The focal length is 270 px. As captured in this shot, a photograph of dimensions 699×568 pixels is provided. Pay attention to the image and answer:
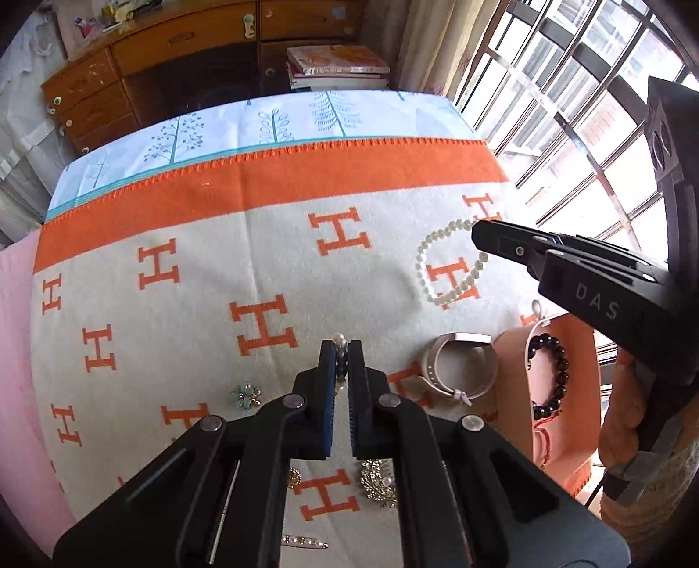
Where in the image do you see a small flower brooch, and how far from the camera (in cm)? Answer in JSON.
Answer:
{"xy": [247, 396], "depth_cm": 18.1}

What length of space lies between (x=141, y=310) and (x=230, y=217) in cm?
12.1

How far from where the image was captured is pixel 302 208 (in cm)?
24.1

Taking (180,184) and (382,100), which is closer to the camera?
(180,184)

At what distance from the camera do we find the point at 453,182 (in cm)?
28.6

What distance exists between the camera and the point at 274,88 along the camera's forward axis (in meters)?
0.76

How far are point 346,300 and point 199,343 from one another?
0.415 feet

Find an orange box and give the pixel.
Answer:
(564, 393)

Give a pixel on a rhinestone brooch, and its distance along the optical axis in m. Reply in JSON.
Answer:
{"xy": [379, 481], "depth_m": 0.173}

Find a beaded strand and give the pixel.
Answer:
[339, 345]

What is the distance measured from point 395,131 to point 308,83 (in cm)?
41.9

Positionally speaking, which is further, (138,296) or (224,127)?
(224,127)

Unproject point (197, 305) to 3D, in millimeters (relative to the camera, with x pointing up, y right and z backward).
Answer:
(-19, -126, -198)

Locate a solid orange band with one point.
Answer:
[270, 183]

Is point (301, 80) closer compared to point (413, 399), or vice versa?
point (413, 399)

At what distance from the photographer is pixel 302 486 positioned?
0.542ft

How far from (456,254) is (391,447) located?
0.22m

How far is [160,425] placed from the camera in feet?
0.52

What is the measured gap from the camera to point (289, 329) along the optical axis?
205 millimetres

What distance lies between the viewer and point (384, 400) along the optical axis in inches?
3.14

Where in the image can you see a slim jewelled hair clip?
[306,543]

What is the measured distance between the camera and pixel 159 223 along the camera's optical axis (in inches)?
8.39

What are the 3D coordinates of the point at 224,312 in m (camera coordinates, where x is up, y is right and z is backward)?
(-0.024, -0.101, -0.200)
